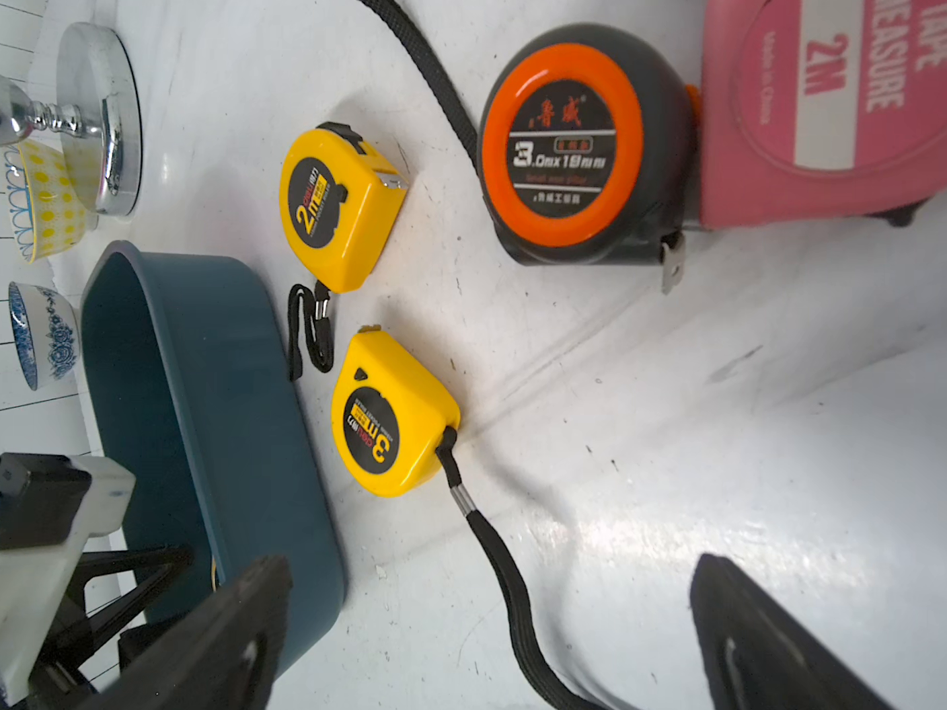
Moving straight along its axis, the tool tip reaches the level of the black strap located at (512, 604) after 4 cm.
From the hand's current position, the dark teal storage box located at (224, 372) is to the left.
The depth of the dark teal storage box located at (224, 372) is 24 cm.
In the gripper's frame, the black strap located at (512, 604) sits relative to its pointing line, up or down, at 7 cm down.
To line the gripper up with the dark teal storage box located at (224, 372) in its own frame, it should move 14 cm left and 4 cm down.
